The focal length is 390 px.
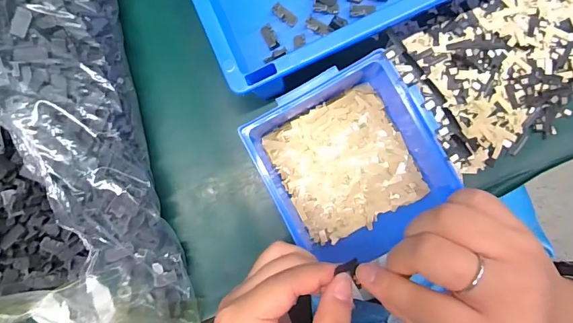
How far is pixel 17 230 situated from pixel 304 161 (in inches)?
9.40

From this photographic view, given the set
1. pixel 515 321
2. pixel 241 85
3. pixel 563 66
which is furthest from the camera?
pixel 563 66

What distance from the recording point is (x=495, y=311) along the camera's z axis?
0.575 feet

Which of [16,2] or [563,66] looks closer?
[16,2]

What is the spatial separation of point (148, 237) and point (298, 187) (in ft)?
0.43

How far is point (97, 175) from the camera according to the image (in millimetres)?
296

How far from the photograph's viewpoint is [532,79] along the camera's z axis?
32.3 centimetres

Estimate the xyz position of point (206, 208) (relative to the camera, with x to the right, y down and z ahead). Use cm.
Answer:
(-7.1, 4.1, 34.7)

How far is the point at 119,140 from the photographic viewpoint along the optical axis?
12.15 inches

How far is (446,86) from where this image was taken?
0.33 meters

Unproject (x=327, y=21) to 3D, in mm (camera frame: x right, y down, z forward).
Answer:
(34, -116, 323)

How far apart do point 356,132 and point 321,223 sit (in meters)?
0.08

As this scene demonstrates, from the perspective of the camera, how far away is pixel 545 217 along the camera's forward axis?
103.6 cm

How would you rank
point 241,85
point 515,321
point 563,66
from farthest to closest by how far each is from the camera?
1. point 563,66
2. point 241,85
3. point 515,321

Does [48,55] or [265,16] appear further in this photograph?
[265,16]

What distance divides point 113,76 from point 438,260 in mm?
275

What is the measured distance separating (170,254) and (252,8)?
8.60 inches

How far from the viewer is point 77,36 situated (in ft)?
0.99

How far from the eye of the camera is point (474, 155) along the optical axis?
32.9 centimetres

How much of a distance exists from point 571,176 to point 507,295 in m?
1.07

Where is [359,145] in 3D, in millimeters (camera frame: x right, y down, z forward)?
(61, -13, 326)

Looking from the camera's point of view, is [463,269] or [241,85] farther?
[241,85]

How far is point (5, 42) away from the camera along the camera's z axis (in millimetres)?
285
